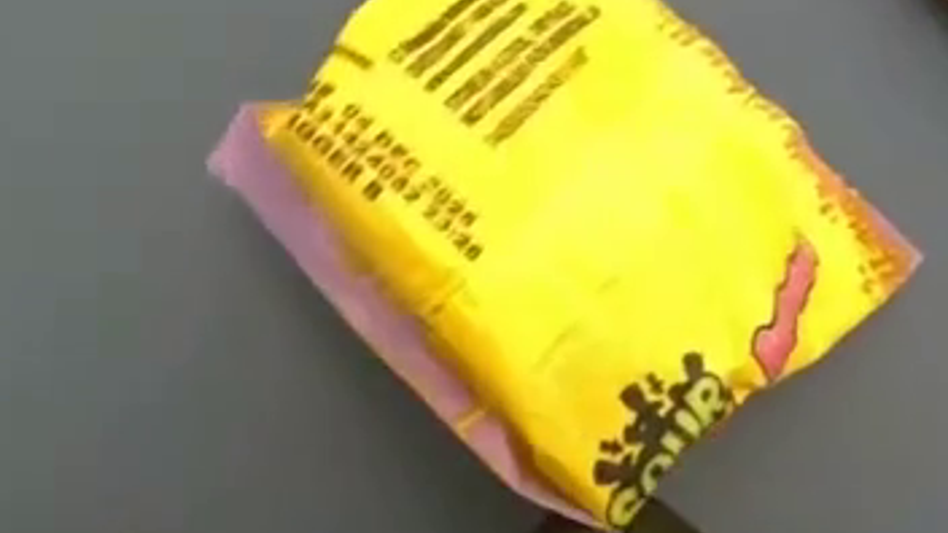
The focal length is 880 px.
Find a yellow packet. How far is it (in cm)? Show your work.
Pixel: (601, 222)
Endpoints: (360, 11), (746, 397)
Span in pixels = √((746 − 360)² + (397 − 11)²) = 546 px
Physical span ≈ 6.1 cm
Distance from the camera = focal length × physical span ÷ span in pixels = 880 × 6.1 ÷ 546 = 9.8 cm
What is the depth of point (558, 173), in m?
0.096
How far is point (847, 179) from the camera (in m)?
0.130
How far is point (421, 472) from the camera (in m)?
0.116
